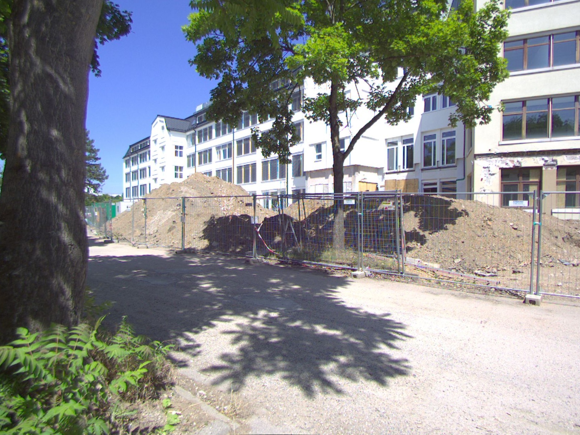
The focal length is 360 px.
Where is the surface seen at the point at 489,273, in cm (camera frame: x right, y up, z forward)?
(536, -145, 975)

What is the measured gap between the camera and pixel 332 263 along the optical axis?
935 cm

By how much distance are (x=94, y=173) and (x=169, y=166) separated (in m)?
13.3

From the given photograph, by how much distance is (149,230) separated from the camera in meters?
17.8

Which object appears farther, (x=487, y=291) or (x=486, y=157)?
(x=486, y=157)

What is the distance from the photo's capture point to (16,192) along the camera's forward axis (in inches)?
84.2

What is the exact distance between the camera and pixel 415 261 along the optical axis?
965 centimetres

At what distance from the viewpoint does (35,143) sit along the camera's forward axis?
2.20 meters

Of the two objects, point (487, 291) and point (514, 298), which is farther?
point (487, 291)

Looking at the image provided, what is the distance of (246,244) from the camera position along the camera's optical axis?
13362mm

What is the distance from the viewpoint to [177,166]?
6903cm

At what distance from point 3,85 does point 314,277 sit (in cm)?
693

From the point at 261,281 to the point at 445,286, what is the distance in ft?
13.0

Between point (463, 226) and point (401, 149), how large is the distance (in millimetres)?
23440

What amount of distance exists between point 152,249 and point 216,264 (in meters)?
4.67

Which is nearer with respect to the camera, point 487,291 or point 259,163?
point 487,291

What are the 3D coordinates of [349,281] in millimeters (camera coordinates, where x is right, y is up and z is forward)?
(1343, -1370, 8028)

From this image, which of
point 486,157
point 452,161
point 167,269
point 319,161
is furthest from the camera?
point 319,161

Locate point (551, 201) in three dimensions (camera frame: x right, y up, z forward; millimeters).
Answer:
(16451, 997, 23001)

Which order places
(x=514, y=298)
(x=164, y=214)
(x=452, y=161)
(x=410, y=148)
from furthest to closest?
(x=410, y=148) → (x=452, y=161) → (x=164, y=214) → (x=514, y=298)

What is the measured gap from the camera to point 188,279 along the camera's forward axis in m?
7.74

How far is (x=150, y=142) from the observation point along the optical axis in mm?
73164

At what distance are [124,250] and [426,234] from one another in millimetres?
10739
